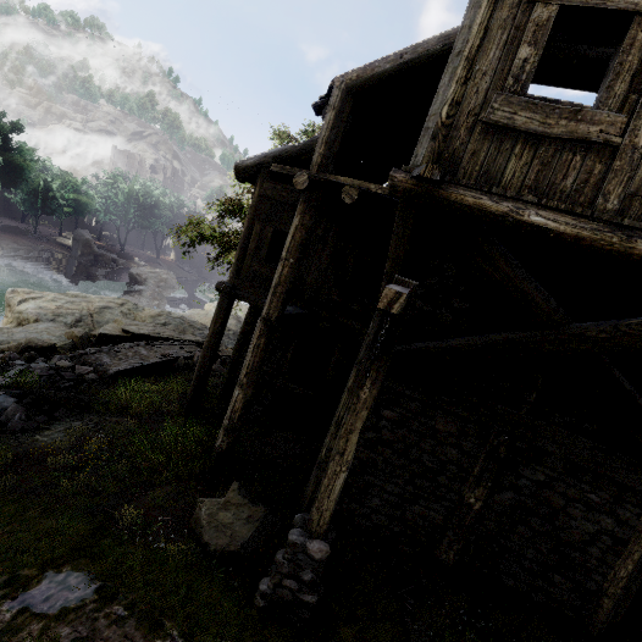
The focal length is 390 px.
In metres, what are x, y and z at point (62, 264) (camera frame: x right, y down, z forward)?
(-28.94, -6.19, 44.32)

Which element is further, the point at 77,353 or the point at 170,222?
the point at 170,222

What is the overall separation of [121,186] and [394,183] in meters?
62.7

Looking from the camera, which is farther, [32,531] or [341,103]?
[341,103]

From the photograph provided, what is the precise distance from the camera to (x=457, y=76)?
4.48 meters

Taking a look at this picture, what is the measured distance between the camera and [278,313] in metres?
7.78

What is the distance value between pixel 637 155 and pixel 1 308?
34.3 metres

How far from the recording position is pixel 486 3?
4388 mm

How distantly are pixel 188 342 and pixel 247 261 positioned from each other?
459 inches

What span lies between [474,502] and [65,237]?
5932 centimetres

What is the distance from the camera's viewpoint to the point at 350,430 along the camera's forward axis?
4816 mm

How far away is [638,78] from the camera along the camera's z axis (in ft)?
13.2

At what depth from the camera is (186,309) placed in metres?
47.6

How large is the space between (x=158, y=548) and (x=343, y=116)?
25.7 ft

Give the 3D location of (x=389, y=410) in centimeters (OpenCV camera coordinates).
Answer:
(125, 165, 698)

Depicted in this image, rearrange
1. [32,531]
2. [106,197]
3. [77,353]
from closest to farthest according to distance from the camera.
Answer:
[32,531] < [77,353] < [106,197]

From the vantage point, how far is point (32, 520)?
5730 millimetres

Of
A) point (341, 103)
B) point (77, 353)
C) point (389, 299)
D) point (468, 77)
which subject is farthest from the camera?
point (77, 353)

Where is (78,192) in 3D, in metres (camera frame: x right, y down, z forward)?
(-31.33, -16.44, 51.67)

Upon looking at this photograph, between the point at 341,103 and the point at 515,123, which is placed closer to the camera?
the point at 515,123

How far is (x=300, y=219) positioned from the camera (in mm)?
7475

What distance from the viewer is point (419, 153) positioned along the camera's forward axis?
4.64 metres

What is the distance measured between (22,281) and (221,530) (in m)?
37.9
